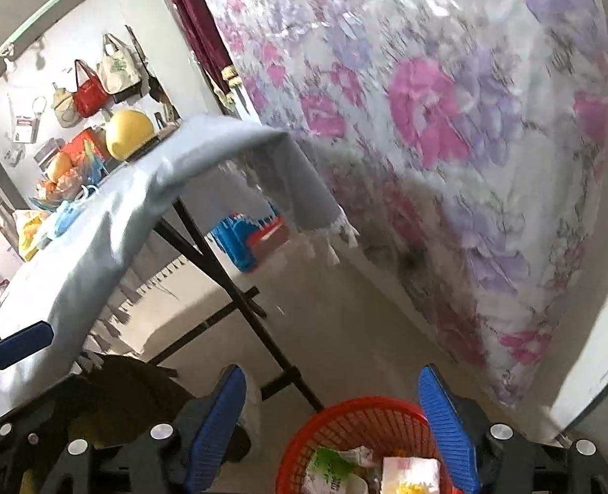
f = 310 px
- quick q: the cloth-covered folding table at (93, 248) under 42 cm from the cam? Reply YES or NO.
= YES
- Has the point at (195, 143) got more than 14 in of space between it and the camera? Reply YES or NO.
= NO
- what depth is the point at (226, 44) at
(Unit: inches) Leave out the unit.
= 26.2
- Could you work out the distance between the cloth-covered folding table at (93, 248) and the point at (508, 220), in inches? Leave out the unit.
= 12.0
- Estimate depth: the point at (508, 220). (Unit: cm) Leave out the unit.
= 18.6
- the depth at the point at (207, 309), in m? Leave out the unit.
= 1.183
